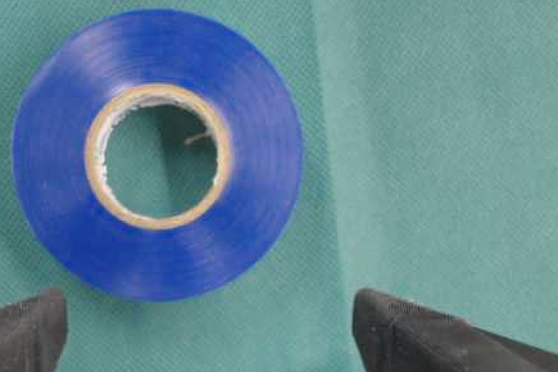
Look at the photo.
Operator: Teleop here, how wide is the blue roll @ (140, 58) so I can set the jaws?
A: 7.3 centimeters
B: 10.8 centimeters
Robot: A
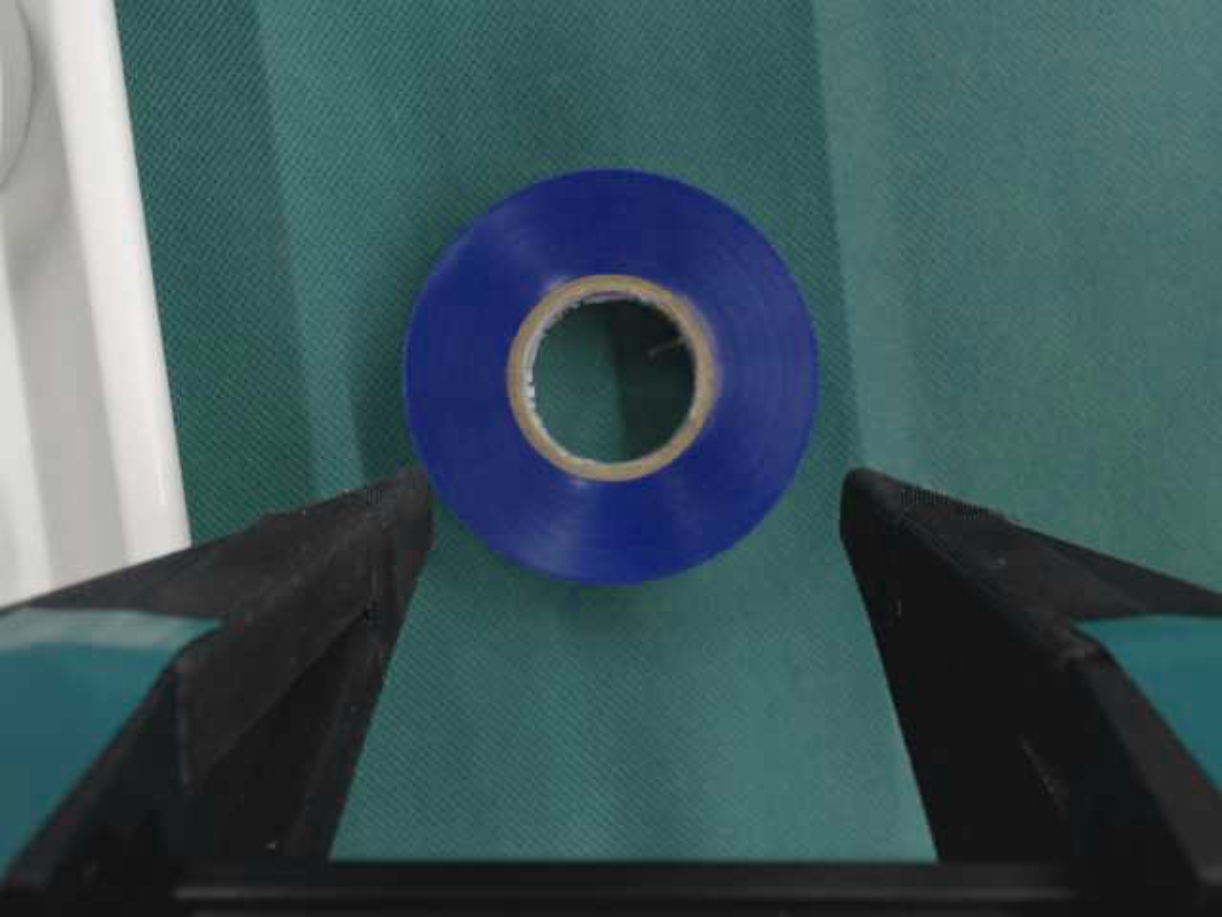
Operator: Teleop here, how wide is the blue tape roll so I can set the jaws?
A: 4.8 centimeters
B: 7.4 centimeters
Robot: B
